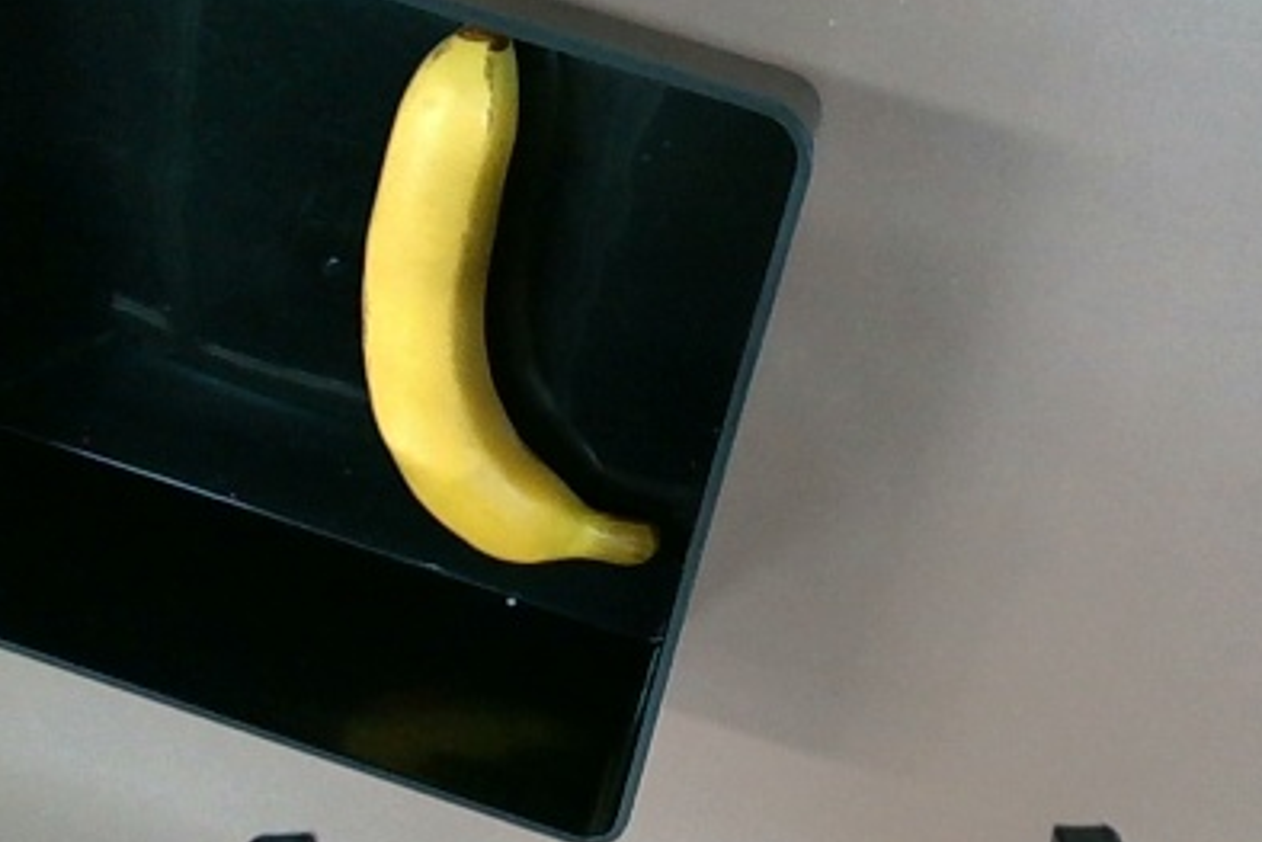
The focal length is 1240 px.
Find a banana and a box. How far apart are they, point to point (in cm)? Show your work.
Banana: pixel (475, 475), depth ≈ 42.0 cm
Box: pixel (68, 107), depth ≈ 43.3 cm
Offset across the image ≈ 19.6 cm
Depth offset = 43.3 − 42.0 = 1.3 cm
Distance = √(offset across the image² + depth offset²) = √(19.6² + 1.3²) = 19.6 cm
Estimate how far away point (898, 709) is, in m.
0.470
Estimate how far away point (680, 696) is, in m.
0.486
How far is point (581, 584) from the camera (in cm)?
47.4
